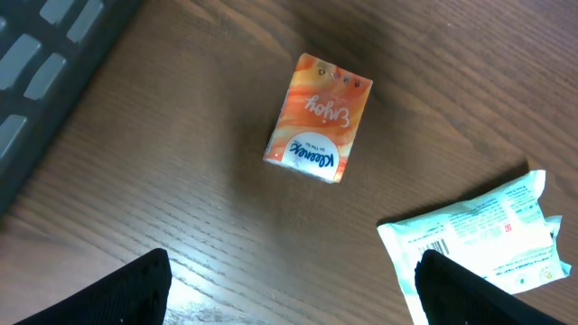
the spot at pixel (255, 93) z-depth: 22 centimetres
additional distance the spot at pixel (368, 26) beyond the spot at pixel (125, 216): 3 centimetres
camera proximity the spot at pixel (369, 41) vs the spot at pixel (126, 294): The spot at pixel (126, 294)
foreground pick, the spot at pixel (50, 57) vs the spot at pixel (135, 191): The spot at pixel (50, 57)
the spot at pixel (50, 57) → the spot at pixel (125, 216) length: 10 centimetres
